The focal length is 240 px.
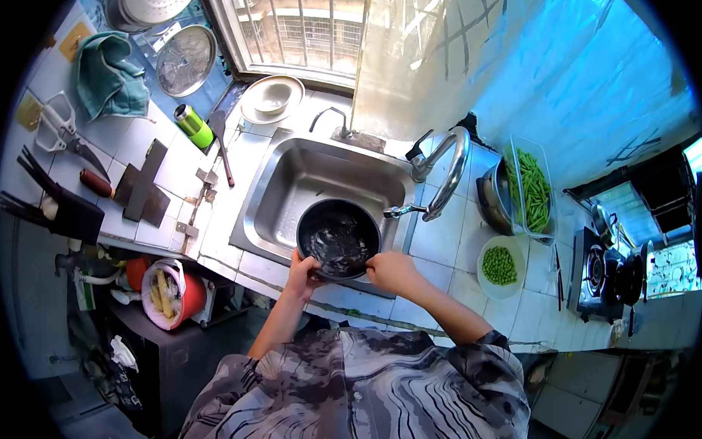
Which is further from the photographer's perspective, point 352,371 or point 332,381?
point 352,371

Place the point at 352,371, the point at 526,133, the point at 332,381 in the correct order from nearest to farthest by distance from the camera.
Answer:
the point at 332,381, the point at 352,371, the point at 526,133

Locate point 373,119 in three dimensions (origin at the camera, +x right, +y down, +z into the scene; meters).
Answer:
(0.058, -0.266, 0.586)

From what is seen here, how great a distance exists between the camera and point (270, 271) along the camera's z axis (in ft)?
2.021

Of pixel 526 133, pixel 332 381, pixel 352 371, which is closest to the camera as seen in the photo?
pixel 332 381

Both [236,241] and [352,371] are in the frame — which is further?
[236,241]

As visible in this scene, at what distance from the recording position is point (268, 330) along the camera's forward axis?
39.4cm

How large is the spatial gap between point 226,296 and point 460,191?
41.88 inches

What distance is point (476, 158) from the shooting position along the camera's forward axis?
2.413ft

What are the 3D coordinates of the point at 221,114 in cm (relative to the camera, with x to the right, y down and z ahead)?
(-47.0, -38.2, 69.6)

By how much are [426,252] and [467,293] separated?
0.631ft

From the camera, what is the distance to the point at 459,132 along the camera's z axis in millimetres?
366

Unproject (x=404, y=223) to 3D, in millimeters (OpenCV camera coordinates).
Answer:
(155, 12, 663)

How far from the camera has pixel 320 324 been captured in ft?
2.057

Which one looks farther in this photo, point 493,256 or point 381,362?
point 493,256

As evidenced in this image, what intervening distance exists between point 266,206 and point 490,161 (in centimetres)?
80.8

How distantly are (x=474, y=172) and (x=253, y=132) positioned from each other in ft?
2.512

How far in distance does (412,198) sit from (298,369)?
54.7cm

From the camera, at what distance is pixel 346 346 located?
1.122 ft

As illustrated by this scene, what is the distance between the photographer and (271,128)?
2.338ft

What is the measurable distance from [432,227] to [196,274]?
81.4 cm

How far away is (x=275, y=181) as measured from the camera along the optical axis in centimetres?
72.7

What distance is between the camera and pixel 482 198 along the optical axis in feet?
1.858
